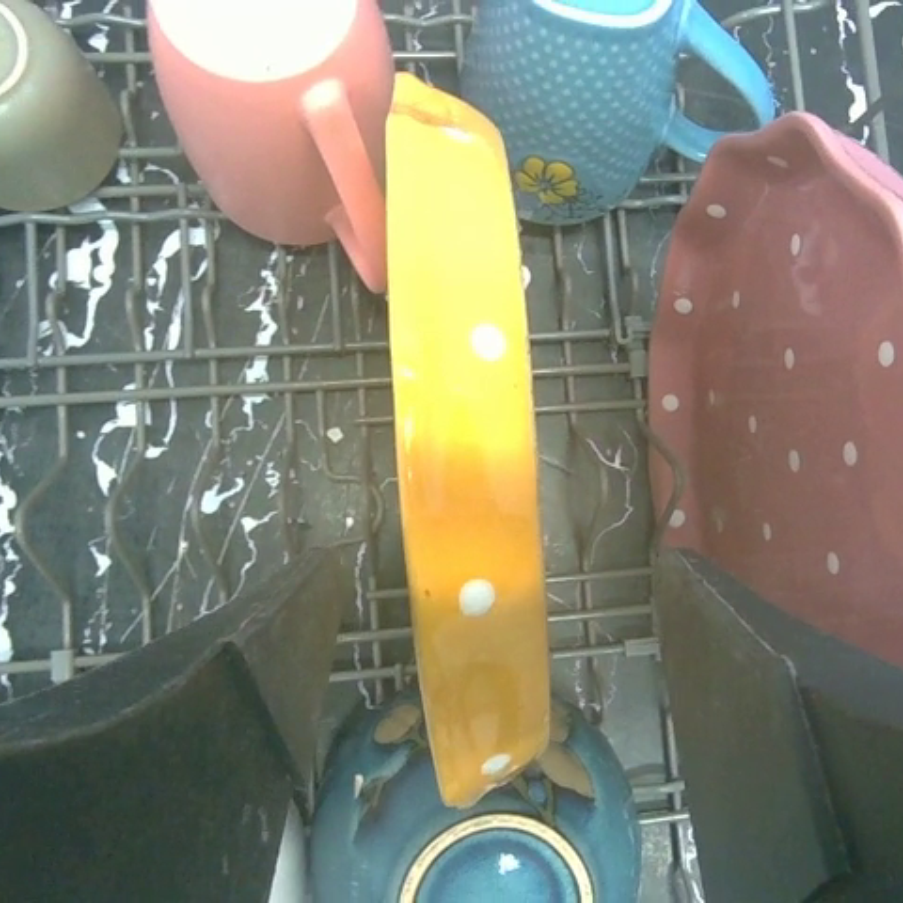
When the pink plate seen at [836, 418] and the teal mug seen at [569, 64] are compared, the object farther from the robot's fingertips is the teal mug.
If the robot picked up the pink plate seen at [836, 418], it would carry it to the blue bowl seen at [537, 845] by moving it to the left in the frame.
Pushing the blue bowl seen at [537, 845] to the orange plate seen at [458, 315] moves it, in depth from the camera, closer
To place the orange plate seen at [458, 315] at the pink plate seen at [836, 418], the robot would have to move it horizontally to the right in the image.
